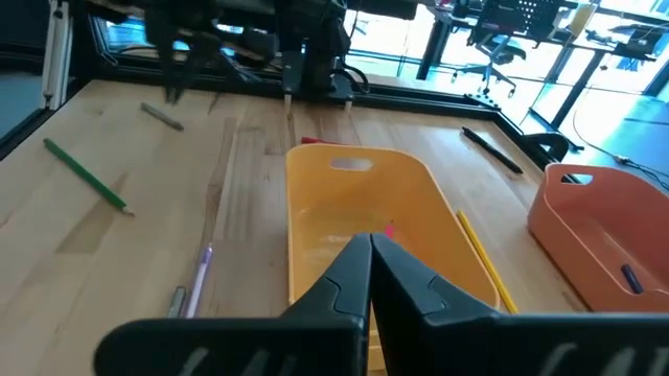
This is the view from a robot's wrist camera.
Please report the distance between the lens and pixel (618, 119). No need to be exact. Approximately 359 cm.
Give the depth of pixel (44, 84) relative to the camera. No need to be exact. Approximately 44 cm.
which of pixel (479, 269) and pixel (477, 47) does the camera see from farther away Pixel (477, 47).
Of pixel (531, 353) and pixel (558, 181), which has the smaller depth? Pixel (531, 353).
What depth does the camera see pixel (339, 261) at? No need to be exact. Approximately 8 cm.
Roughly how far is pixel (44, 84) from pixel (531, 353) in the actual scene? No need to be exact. Approximately 60 cm.
